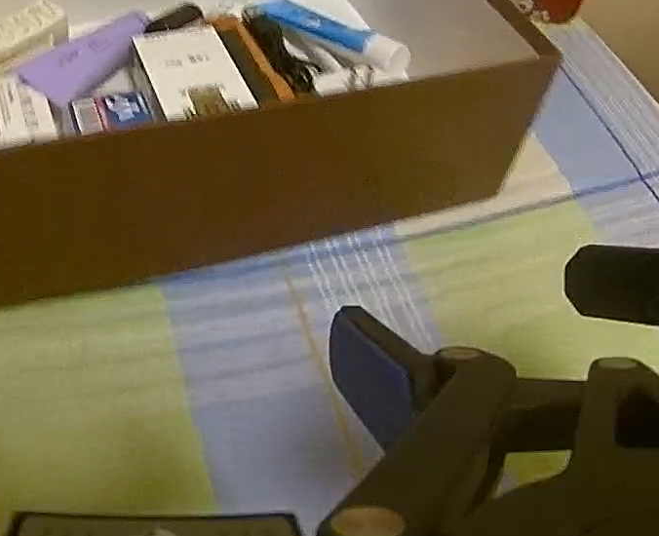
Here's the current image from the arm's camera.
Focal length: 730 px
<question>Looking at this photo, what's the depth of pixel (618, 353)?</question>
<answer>The depth is 425 mm.</answer>
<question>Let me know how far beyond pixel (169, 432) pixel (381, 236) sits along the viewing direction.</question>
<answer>By about 104 mm.</answer>
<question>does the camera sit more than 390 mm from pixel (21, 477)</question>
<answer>No.</answer>
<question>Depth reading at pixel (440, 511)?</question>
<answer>71 mm or so.</answer>
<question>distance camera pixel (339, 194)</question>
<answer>About 396 mm from the camera.</answer>
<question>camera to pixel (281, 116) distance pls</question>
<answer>Close to 322 mm.</answer>
